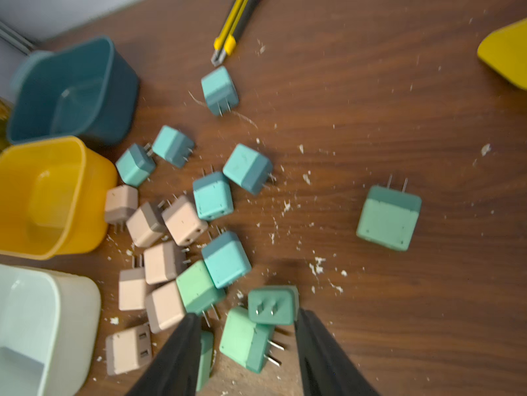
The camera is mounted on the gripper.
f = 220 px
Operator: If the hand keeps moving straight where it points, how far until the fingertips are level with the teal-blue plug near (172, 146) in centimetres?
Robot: ~25.6 centimeters.
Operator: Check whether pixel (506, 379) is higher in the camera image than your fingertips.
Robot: No.
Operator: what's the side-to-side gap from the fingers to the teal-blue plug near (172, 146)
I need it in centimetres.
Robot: Left by 10.1 centimeters.
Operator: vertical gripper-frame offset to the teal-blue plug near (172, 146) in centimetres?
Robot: Up by 0.9 centimeters.
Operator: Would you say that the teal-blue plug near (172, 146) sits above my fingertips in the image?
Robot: Yes.
